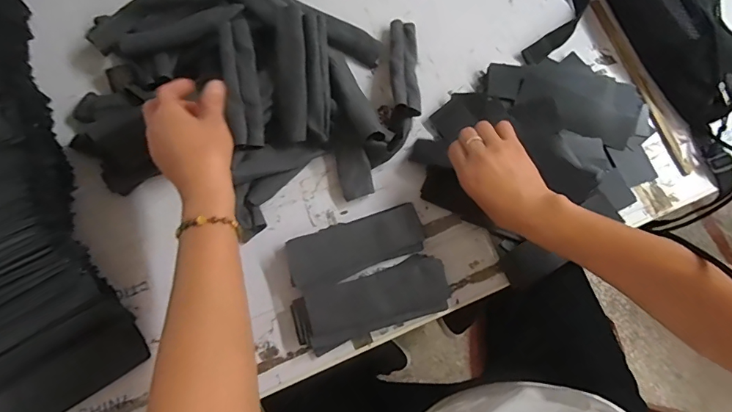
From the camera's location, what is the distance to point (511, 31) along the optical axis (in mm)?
596

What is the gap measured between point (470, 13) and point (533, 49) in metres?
0.101

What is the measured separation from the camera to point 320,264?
0.508 metres

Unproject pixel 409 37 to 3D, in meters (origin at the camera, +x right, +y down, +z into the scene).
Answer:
(0.060, -0.225, 0.589)

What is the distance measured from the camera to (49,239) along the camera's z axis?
1.538ft

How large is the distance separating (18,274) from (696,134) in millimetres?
785

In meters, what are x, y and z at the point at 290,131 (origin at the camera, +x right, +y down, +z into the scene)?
(-0.085, -0.087, 0.525)

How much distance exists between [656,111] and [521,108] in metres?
0.188

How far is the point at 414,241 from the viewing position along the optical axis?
515mm

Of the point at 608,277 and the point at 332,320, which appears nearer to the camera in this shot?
the point at 608,277

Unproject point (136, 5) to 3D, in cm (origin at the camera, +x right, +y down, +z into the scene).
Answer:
(-28.2, -25.0, 57.4)

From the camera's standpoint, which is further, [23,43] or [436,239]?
[23,43]

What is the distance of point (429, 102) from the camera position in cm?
58.5

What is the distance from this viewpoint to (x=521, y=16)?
1.983 ft

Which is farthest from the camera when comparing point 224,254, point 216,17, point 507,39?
point 507,39

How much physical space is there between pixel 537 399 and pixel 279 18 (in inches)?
18.73

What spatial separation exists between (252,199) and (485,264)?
28.1 cm

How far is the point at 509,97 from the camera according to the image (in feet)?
1.829

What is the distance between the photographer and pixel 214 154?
427 millimetres

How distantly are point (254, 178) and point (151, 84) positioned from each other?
165 mm

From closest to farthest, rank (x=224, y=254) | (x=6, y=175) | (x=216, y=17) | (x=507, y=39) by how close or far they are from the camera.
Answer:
1. (x=224, y=254)
2. (x=6, y=175)
3. (x=216, y=17)
4. (x=507, y=39)

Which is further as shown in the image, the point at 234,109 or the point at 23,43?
the point at 23,43

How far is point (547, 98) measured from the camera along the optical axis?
544 mm
